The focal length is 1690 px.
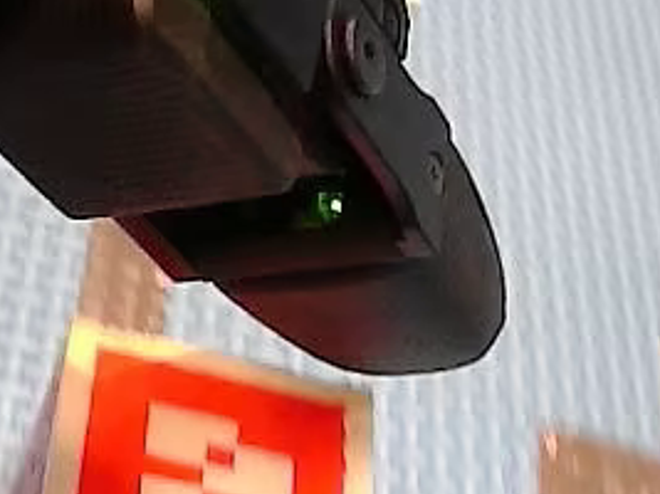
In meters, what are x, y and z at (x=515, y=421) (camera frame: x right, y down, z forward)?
(0.025, 0.023, 0.229)

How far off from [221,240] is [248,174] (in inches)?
0.79

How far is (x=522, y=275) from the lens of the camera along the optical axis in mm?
250

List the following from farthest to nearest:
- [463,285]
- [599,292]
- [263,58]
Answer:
[599,292] → [463,285] → [263,58]

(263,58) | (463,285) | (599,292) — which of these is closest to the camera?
(263,58)

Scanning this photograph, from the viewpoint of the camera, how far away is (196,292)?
22.5 centimetres

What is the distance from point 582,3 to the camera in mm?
312

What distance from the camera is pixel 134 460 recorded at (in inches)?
6.33

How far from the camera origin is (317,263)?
14.2 cm

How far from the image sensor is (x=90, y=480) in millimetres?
158

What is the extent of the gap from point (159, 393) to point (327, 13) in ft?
0.175

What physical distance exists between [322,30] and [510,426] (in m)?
0.112

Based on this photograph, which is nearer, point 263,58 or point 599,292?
point 263,58

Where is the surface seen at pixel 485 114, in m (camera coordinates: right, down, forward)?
(0.025, -0.022, 0.275)

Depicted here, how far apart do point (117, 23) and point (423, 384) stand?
0.410 feet

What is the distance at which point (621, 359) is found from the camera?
0.246 metres

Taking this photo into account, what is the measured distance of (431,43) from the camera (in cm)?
28.4

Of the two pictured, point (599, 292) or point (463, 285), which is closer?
point (463, 285)

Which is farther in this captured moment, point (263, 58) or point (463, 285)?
point (463, 285)

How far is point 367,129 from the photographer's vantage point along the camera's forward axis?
0.131 m

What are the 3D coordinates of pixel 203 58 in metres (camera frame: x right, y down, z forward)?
(-0.008, -0.013, 0.115)

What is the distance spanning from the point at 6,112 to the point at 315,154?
0.94 inches
